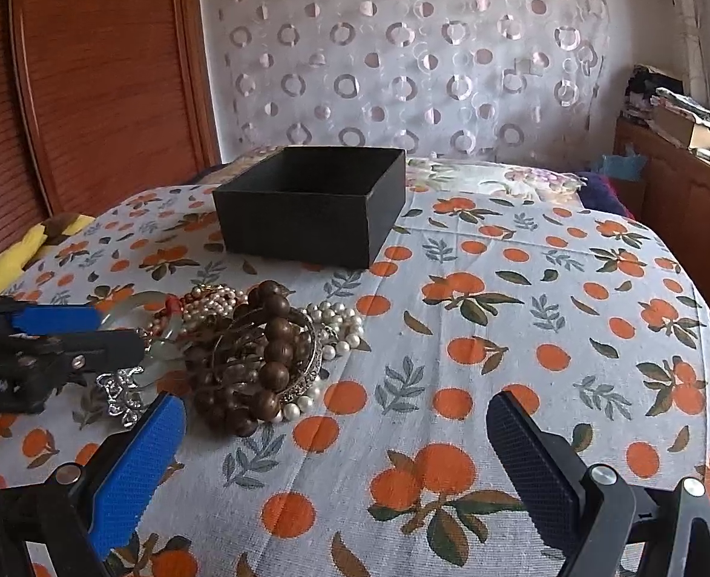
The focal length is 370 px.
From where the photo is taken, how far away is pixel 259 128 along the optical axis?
2.17m

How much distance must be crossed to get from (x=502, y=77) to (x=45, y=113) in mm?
2047

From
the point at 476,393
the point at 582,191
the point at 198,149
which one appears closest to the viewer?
the point at 476,393

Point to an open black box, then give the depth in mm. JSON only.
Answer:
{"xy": [314, 205], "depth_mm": 247}

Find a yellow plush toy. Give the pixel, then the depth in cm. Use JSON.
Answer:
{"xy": [29, 253], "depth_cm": 45.3}

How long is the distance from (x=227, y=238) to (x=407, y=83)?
1.95m

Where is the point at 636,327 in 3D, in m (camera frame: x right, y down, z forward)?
(0.192, 0.026, 0.199)

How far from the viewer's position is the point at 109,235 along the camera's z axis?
0.36 metres

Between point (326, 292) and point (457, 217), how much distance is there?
0.520ft

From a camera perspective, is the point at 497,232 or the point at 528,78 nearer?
the point at 497,232

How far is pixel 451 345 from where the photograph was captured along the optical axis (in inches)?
7.99

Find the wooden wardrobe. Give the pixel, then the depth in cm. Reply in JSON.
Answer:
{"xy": [96, 42], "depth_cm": 69.9}

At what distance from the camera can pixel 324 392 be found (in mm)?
181

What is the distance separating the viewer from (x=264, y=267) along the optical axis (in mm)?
279

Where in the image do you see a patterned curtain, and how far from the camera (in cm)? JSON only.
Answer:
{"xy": [411, 42], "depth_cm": 170.2}

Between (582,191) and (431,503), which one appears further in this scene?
(582,191)

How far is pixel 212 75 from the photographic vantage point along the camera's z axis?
2.00 m

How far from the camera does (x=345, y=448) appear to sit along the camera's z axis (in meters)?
0.15

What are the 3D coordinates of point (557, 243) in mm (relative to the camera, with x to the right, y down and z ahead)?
(178, -40, 291)

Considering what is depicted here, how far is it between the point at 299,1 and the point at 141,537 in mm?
2348

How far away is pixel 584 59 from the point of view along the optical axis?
4.826 feet
